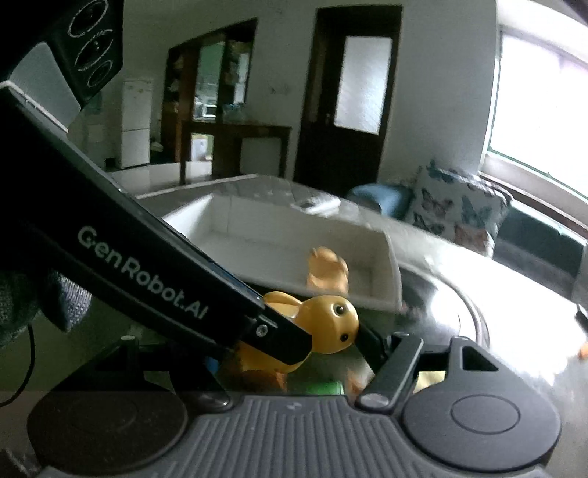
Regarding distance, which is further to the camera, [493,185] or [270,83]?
[270,83]

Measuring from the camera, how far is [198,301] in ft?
0.257

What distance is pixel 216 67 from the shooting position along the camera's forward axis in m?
3.110

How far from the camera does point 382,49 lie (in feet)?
6.187

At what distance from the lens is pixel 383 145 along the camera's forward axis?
1.948 meters

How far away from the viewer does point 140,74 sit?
121.48 inches

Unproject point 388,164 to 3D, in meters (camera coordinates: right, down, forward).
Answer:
(0.733, -0.706, 1.955)

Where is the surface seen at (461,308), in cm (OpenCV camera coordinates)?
(25.3, 8.1, 35.4)

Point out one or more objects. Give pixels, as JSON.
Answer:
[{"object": "green block", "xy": [316, 388]}]

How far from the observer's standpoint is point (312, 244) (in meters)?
0.412

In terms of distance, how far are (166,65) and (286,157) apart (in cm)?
306.7

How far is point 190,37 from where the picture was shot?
2.898 metres

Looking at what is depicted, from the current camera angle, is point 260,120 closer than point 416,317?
No

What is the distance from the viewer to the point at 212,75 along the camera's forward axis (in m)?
3.217

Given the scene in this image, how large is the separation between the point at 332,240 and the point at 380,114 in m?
2.040

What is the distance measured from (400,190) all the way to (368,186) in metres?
0.258

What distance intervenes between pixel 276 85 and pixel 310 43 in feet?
1.855

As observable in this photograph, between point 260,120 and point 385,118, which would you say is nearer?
point 385,118
